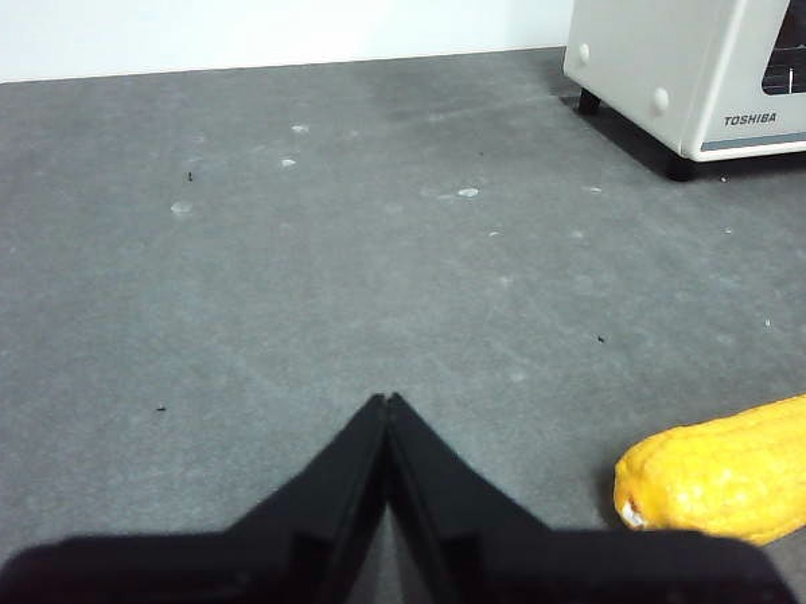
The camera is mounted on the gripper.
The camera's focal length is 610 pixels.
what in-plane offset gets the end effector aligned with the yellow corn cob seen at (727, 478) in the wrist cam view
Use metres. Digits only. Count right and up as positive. [0.110, -0.055]
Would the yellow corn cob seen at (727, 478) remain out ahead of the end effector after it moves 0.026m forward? yes
